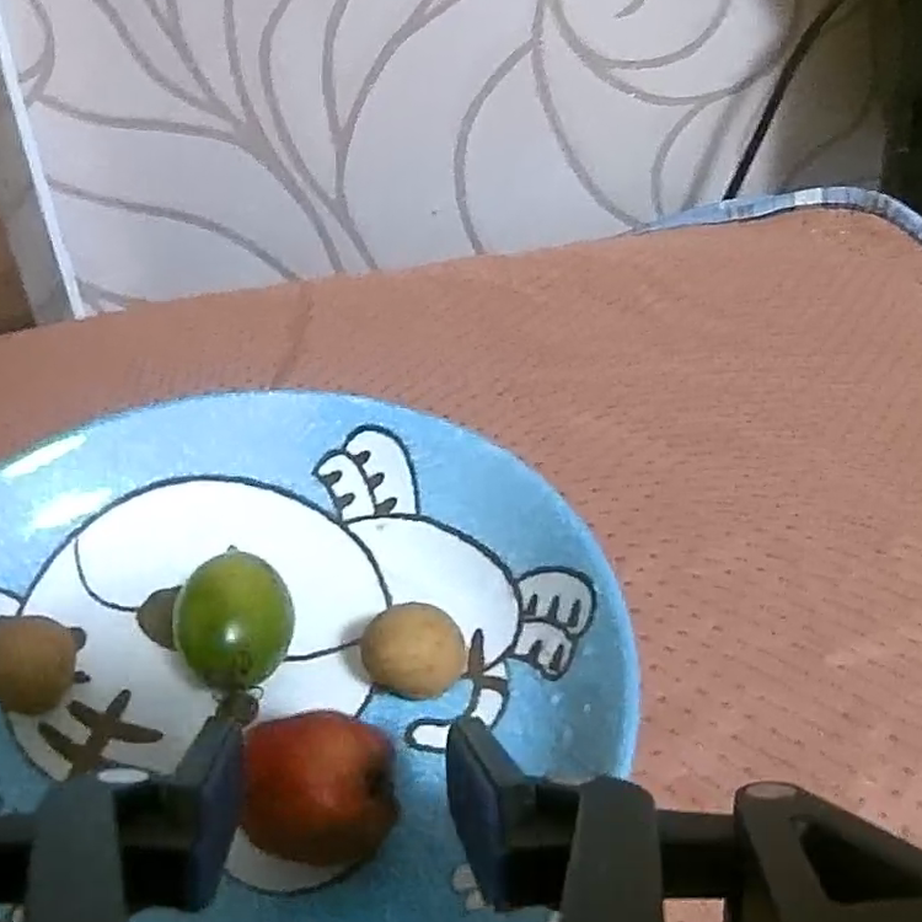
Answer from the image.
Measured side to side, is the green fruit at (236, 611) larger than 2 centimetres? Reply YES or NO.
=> YES.
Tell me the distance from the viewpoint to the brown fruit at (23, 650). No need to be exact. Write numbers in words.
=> Twenty-two centimetres.
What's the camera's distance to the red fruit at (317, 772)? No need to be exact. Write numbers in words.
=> Seventeen centimetres.
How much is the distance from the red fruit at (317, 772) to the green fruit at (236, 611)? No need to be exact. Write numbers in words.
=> Six centimetres.
